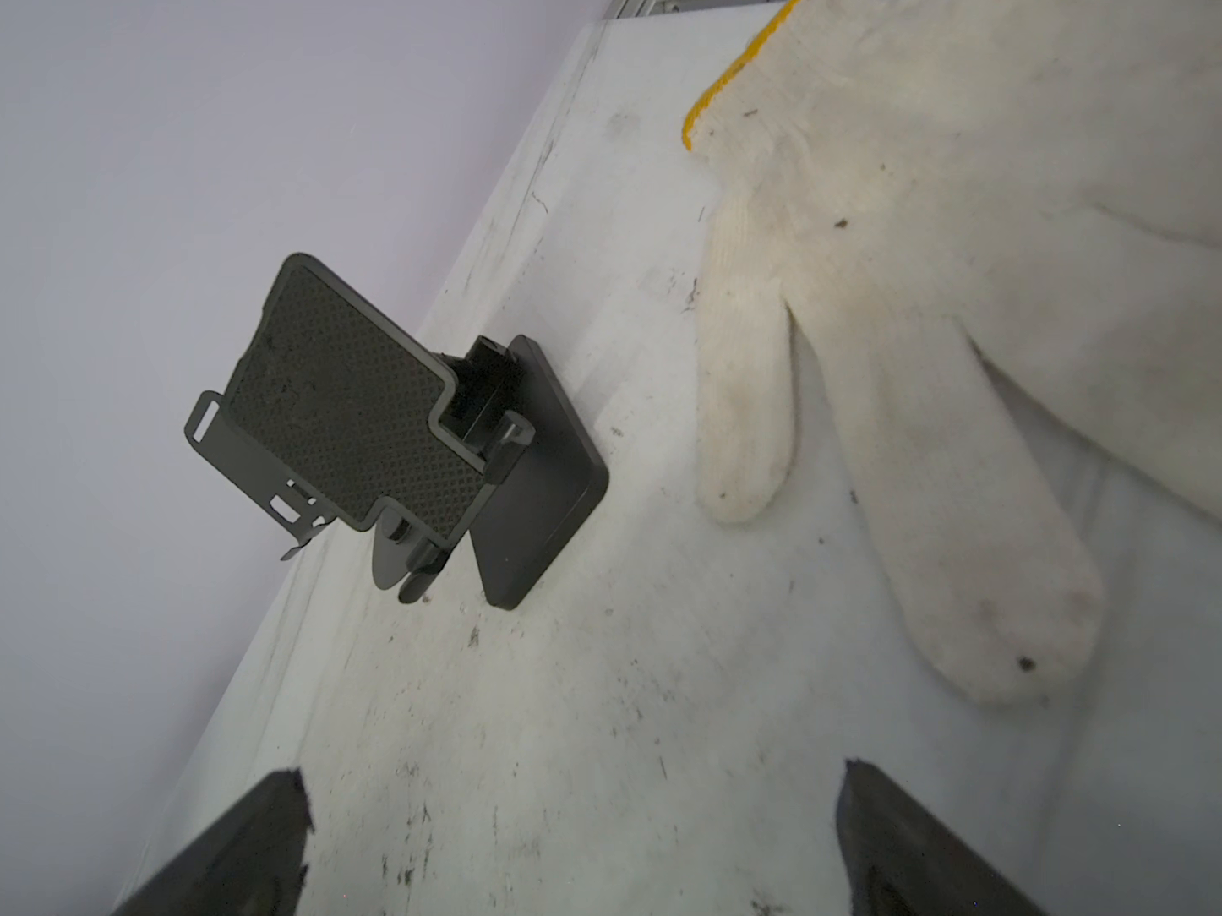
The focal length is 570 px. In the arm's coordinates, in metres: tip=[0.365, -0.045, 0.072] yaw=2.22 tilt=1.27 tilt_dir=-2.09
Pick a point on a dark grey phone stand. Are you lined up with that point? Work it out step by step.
Dark grey phone stand: pixel (379, 434)
Where the gripper would land, going straight down: (768, 814)
Error right in the picture: about -0.075 m
Error up in the picture: about 0.108 m
Picture right, in the arm's axes = (cos(yaw), sin(yaw)) = (cos(2.22), sin(2.22)) = (-0.605, 0.797)
Picture up, in the arm's axes = (-sin(yaw), cos(yaw)) = (-0.797, -0.605)
Move = error right * picture right + error up * picture up = -0.075 * (-0.605, 0.797) + 0.108 * (-0.797, -0.605) = (-0.041, -0.125) m
New position = tip + move = (0.365, -0.045) + (-0.041, -0.125) = (0.324, -0.170) m
Length of the move = sqrt((-0.041)^2 + (-0.125)^2) = 0.132 m
Lined up (within 0.02 m)? 0.132 >= 0.02, so no
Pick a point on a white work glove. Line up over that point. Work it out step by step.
White work glove: pixel (1066, 171)
Where the gripper would land, going straight down: (768, 814)
Error right in the picture: about 0.099 m
Error up in the picture: about 0.098 m
Picture right, in the arm's axes = (cos(yaw), sin(yaw)) = (cos(2.22), sin(2.22)) = (-0.605, 0.797)
Picture up, in the arm's axes = (-sin(yaw), cos(yaw)) = (-0.797, -0.605)
Move = error right * picture right + error up * picture up = 0.099 * (-0.605, 0.797) + 0.098 * (-0.797, -0.605) = (-0.138, 0.020) m
New position = tip + move = (0.365, -0.045) + (-0.138, 0.020) = (0.227, -0.025) m
Length of the move = sqrt((-0.138)^2 + 0.020^2) = 0.139 m
Lined up to begin with (within 0.02 m)? 0.139 >= 0.02, so no
